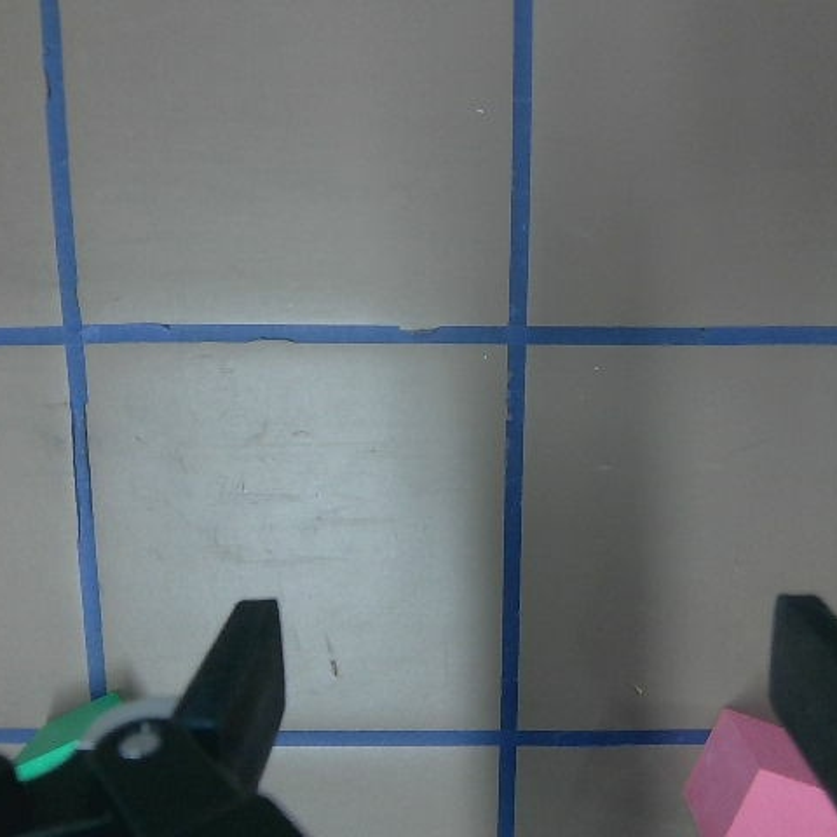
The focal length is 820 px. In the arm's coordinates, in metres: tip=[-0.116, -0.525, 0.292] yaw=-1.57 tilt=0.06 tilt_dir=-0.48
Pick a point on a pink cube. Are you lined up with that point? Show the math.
Pink cube: at (754, 785)
Spot straight below the gripper: (484, 407)
Gap right in the image: about 0.136 m
Gap up in the image: about -0.193 m
Image right, in the arm's axes = (cos(yaw), sin(yaw)) = (cos(-1.57), sin(-1.57)) = (0.001, -1.000)
Image up, in the arm's axes = (-sin(yaw), cos(yaw)) = (1.000, 0.001)
Move = gap right * image right + gap up * image up = 0.136 * (0.001, -1.000) + (-0.193) * (1.000, 0.001) = (-0.193, -0.136) m
Target = tip + move = (-0.116, -0.525) + (-0.193, -0.136) = (-0.309, -0.661) m
Length of the move = sqrt((-0.193)^2 + (-0.136)^2) = 0.236 m
Lined up (within 0.02 m)? 0.236 >= 0.02, so no
